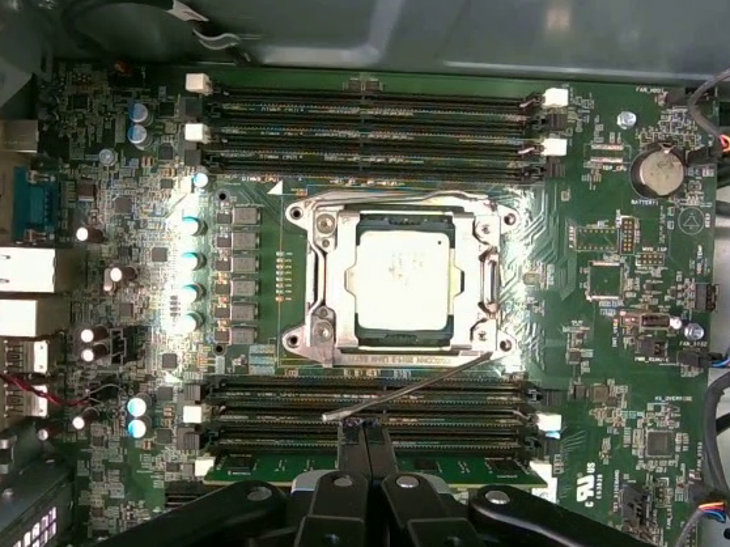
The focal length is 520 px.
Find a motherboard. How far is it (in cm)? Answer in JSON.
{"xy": [296, 241], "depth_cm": 23.0}
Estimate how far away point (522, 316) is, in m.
0.235
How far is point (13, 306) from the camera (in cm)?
19.8
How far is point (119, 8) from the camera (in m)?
0.179
